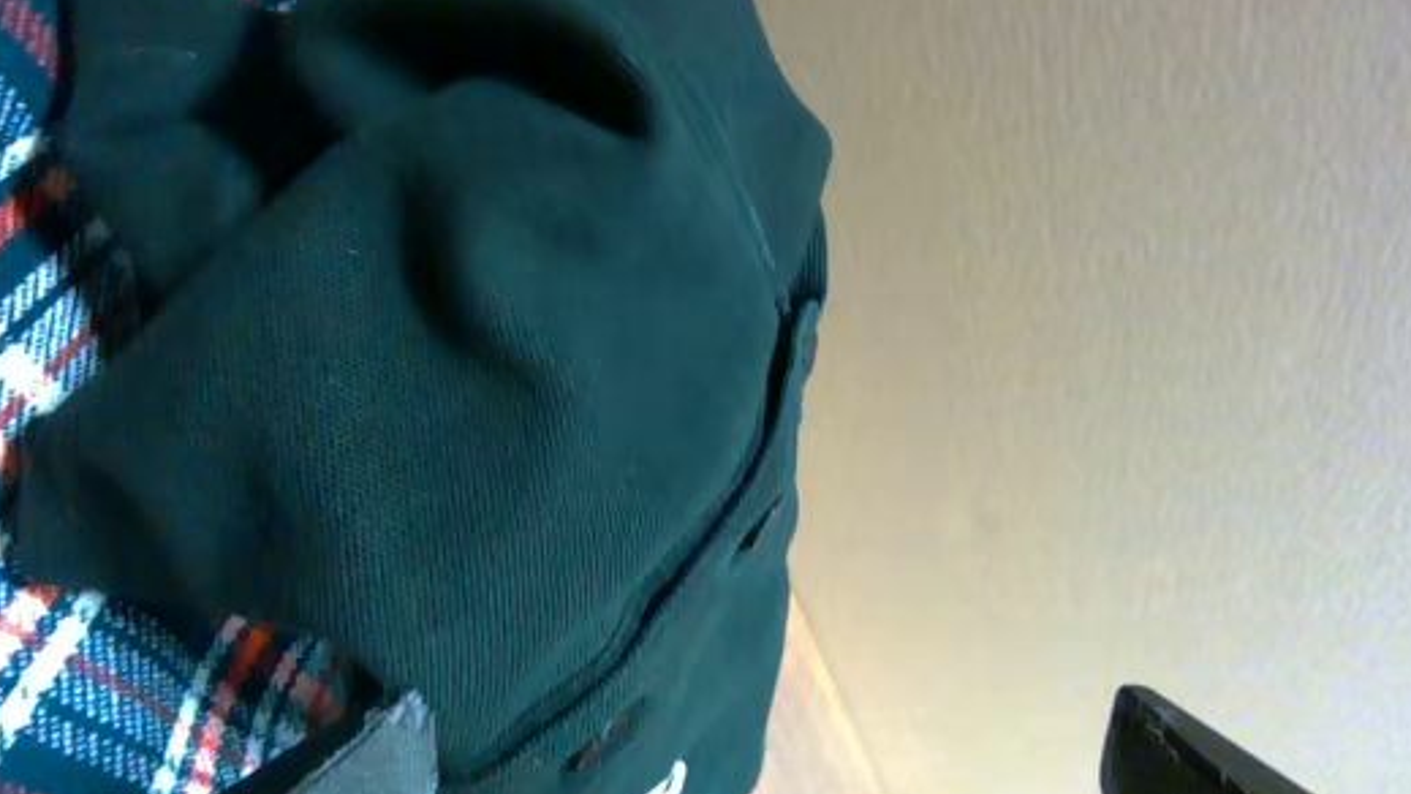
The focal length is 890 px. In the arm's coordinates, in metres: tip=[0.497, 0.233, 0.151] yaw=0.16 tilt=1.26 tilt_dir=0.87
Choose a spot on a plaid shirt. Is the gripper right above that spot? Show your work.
Plaid shirt: at (96, 708)
Spot straight below the gripper: (128, 683)
Error right in the picture ≈ -0.004 m
Error up in the picture ≈ -0.003 m
Picture right, in the arm's axes = (cos(yaw), sin(yaw)) = (cos(0.16), sin(0.16)) = (0.987, 0.159)
Picture up, in the arm's axes = (-sin(yaw), cos(yaw)) = (-0.159, 0.987)
Move = error right · picture right + error up · picture up = -0.004 · (0.987, 0.159) + (-0.003) · (-0.159, 0.987) = (-0.003, -0.004) m
Goal = tip + move = (0.497, 0.233) + (-0.003, -0.004) = (0.494, 0.229) m
Length of the move = √((-0.003)² + (-0.004)²) = 0.005 m
Lined up (within 0.02 m)? 0.005 < 0.02, so yes
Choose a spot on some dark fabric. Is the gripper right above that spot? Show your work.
Dark fabric: at (422, 450)
Spot straight below the gripper: (128, 683)
Error right in the picture ≈ -0.004 m
Error up in the picture ≈ 0.032 m
Picture right, in the arm's axes = (cos(yaw), sin(yaw)) = (cos(0.16), sin(0.16)) = (0.987, 0.159)
Picture up, in the arm's axes = (-sin(yaw), cos(yaw)) = (-0.159, 0.987)
Move = error right · picture right + error up · picture up = -0.004 · (0.987, 0.159) + 0.032 · (-0.159, 0.987) = (-0.009, 0.031) m
Goal = tip + move = (0.497, 0.233) + (-0.009, 0.031) = (0.488, 0.264) m
Length of the move = √((-0.009)² + 0.031²) = 0.032 m
Lined up (within 0.02 m)? 0.032 ≥ 0.02, so no
